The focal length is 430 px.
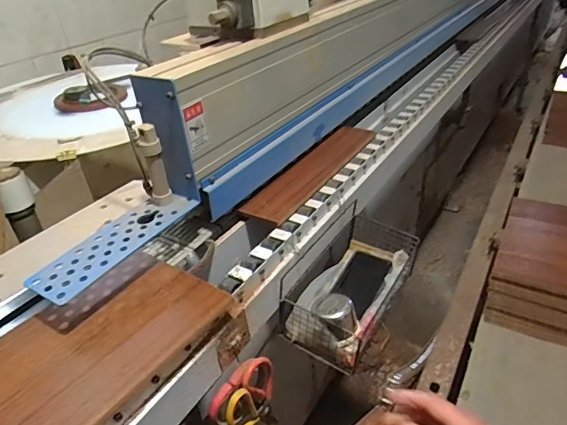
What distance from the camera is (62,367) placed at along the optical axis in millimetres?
461

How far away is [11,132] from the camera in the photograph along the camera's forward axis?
1123 mm

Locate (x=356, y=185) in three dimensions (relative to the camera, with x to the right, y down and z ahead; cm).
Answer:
(14.1, -5.3, 82.7)

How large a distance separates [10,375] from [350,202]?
56.3 centimetres

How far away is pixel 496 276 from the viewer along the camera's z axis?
74.3 centimetres

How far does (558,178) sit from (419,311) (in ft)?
2.563

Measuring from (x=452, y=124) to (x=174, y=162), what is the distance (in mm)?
1413

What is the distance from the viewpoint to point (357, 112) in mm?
1020

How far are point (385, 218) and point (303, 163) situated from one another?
110.3 cm

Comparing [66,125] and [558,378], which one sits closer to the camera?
[558,378]

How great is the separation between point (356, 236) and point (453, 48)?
1.227m

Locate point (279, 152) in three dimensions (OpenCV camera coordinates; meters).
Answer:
(-0.007, -0.109, 0.782)

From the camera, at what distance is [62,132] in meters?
1.132

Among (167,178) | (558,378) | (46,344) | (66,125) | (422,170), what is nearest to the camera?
(46,344)

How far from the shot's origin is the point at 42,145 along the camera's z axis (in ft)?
3.432

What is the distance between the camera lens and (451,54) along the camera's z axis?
1.659m

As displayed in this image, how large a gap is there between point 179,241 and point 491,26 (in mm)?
1585

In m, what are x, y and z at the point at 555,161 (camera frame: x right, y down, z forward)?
(0.881, -0.164, 1.394)

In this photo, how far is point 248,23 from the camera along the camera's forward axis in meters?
0.687

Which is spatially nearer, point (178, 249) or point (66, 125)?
point (178, 249)

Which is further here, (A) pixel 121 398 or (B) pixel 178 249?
(B) pixel 178 249

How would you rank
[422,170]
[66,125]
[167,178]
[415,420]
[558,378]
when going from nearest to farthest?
[415,420]
[167,178]
[558,378]
[66,125]
[422,170]

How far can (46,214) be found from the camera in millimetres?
2477
